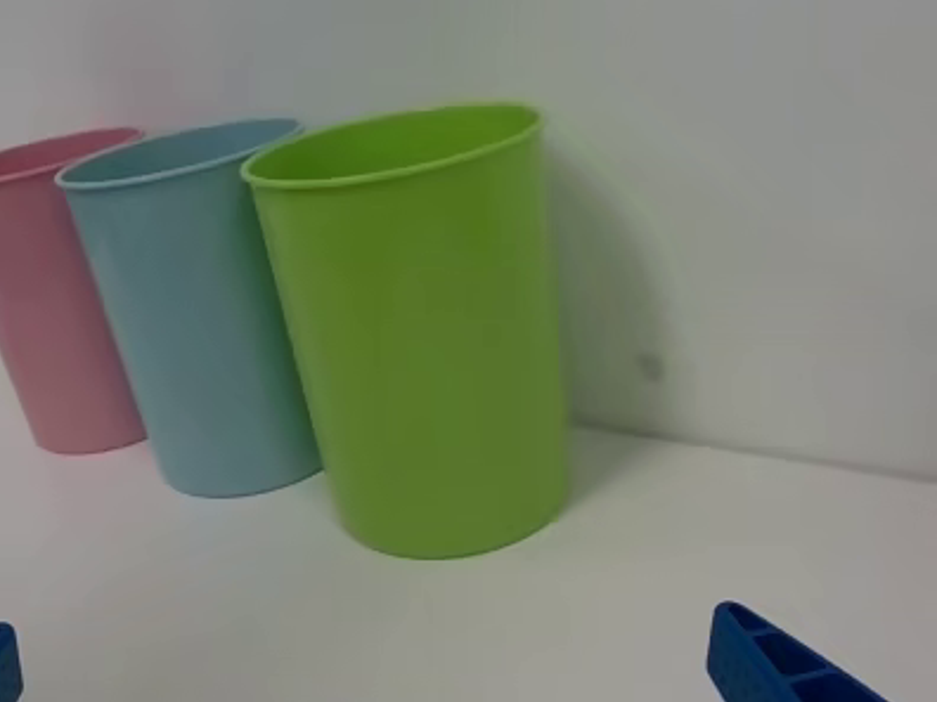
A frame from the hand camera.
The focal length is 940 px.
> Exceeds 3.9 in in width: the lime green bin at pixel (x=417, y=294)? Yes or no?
yes
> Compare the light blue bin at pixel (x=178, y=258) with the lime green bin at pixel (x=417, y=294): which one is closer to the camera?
lime green bin
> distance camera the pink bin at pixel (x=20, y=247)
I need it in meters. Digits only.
0.652
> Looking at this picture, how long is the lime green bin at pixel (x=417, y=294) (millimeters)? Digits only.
263
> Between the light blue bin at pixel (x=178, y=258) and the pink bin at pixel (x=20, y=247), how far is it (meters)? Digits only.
0.167
